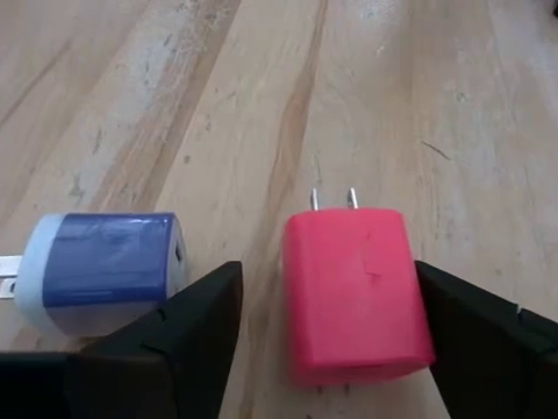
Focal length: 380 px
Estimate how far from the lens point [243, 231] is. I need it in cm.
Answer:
12.9 cm.
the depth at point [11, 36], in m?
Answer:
0.180 m.
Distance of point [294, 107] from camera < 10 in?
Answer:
Yes.
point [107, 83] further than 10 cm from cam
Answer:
Yes.
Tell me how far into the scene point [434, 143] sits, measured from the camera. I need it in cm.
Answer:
15.7 cm.
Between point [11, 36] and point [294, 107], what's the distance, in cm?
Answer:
14.1 cm.
